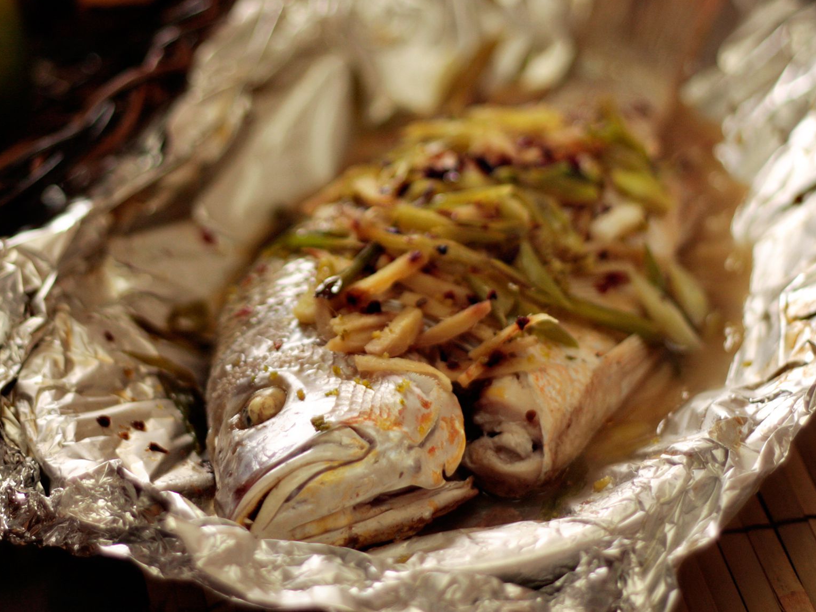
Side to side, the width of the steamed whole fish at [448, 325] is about 10.6 centimeters.
